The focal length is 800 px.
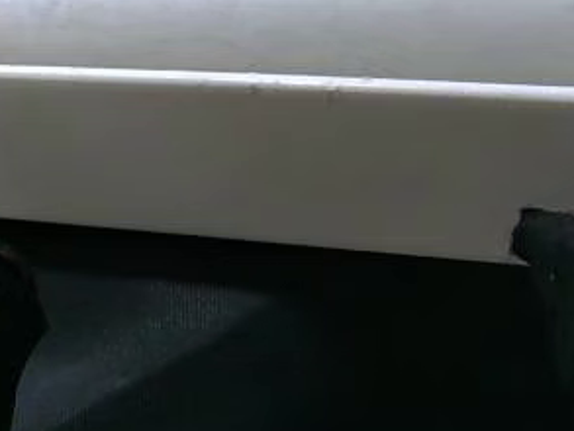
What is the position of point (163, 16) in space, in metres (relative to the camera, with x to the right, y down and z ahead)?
(-0.019, -0.031, 0.121)

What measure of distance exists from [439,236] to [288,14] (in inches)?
1.55

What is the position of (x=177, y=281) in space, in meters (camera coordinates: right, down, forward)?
(-0.020, 0.012, 0.146)

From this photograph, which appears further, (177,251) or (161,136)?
(177,251)

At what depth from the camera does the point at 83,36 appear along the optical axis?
125 mm

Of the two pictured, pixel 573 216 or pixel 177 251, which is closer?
pixel 573 216

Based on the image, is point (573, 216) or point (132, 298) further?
point (132, 298)

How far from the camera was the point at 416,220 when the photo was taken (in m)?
0.112

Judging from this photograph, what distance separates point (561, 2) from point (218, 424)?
84 mm

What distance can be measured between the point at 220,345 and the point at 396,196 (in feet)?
0.155

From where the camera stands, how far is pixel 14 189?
0.403ft

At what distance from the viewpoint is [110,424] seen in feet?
0.436

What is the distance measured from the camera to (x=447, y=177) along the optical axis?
0.341 feet

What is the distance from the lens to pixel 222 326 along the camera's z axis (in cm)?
14.1

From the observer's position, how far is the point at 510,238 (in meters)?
0.110

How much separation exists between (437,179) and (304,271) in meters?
0.044

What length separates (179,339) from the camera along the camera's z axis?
0.140 metres

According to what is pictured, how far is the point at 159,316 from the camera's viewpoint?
0.143 metres

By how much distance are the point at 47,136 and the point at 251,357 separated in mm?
52

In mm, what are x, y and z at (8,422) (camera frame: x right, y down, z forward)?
(-32, 24, 90)

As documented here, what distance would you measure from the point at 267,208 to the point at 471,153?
0.102ft
